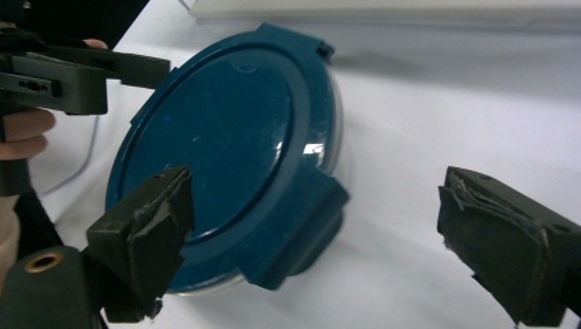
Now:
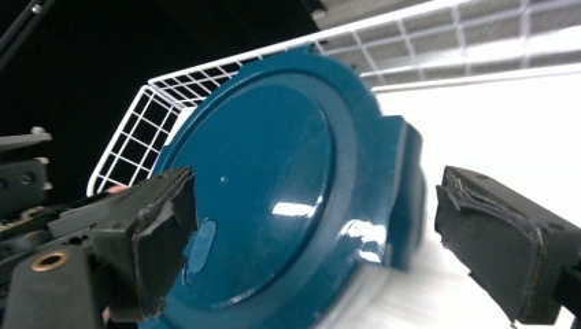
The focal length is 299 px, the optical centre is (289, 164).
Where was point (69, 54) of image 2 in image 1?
out of view
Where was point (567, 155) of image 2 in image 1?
out of view
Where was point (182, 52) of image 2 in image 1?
out of view
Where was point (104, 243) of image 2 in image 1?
on the gripper
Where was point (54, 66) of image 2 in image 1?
out of view
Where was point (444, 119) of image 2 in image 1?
out of view
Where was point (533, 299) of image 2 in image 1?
on the gripper
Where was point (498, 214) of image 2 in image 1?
on the gripper
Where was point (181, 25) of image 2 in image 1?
out of view
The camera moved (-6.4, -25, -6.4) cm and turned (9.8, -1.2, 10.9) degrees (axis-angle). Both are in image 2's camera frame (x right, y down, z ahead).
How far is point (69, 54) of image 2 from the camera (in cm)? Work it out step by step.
Match in image 1: out of view, so can't triangulate
Depth by eye ≈ 97.6 cm
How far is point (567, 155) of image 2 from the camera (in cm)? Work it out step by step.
Match in image 1: out of view, so can't triangulate
Depth by eye ≈ 13.3 cm
